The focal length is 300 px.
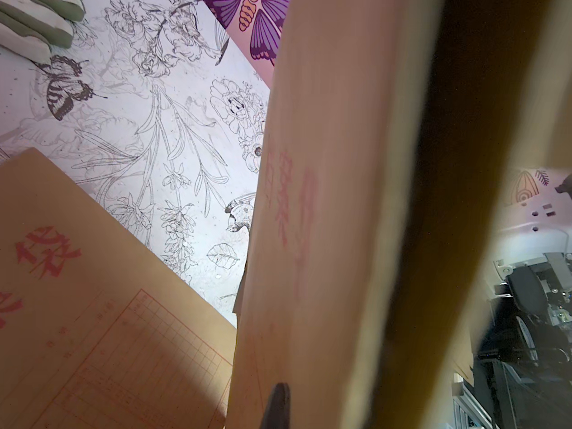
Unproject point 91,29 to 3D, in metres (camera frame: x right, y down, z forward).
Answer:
(-0.240, -0.213, 0.396)

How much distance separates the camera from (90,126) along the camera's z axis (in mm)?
345

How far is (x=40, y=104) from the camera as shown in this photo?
0.318 meters

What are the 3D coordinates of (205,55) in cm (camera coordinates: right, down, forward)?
(-13.7, -25.4, 54.2)

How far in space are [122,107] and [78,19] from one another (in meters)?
0.106

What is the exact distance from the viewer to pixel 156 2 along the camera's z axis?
19.81 inches

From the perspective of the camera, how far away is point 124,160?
358mm

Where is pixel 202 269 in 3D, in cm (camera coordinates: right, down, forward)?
(-10.2, 6.4, 37.7)

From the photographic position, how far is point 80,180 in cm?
31.6

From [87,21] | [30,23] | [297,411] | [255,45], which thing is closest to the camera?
[297,411]

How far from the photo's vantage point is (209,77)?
1.728ft

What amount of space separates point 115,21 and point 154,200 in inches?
9.70

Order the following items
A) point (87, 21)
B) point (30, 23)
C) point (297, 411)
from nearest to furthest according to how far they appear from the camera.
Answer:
point (297, 411) < point (30, 23) < point (87, 21)

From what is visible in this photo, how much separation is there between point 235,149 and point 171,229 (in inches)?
7.36

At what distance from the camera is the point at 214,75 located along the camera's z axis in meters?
0.537

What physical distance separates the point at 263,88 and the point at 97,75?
1.066 ft

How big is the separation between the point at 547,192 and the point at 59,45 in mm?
586

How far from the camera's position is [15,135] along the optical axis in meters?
0.291

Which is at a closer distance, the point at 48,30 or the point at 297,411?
the point at 297,411

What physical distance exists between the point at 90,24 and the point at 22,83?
132 mm

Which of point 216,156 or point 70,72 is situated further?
point 216,156

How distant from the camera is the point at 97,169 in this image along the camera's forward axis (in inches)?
13.10

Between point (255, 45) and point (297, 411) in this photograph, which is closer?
point (297, 411)
